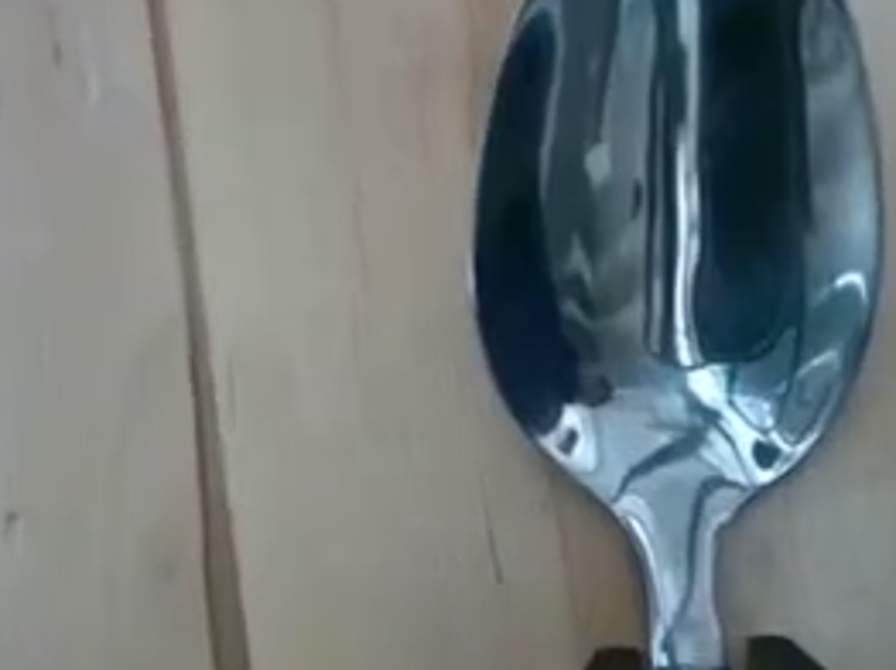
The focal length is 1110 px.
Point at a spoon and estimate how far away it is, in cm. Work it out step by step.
Position in the image: (678, 234)
Opposite edges: (497, 384), (853, 384)
Apparent span = 853 - 497 = 356 px
Actual span ≈ 3.1 cm
Distance from the camera = focal length * actual span / apparent span = 1110 * 3.1 / 356 = 9.7 cm
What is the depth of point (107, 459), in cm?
10.1
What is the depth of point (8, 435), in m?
0.101
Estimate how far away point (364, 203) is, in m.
0.103
